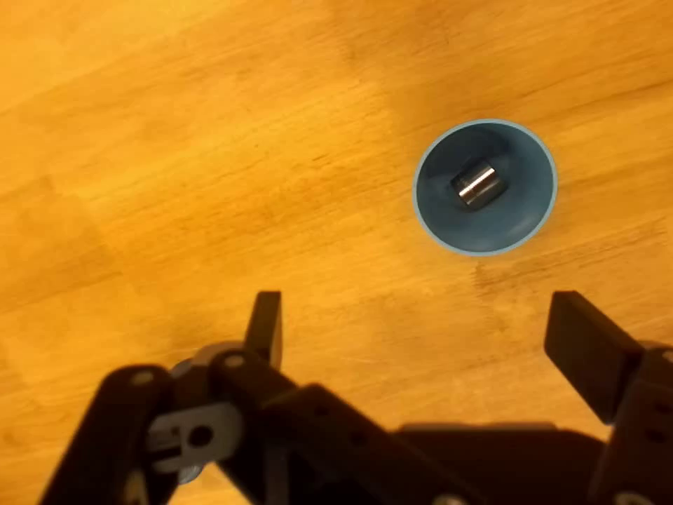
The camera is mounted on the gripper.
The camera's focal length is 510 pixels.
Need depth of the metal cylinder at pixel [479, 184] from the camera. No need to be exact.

353mm

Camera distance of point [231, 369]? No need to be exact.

110mm

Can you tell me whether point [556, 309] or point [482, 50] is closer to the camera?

point [556, 309]

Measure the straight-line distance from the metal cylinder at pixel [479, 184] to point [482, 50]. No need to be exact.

88mm

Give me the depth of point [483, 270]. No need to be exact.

387mm

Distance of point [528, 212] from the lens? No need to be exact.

298mm

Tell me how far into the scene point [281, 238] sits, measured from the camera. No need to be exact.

403mm

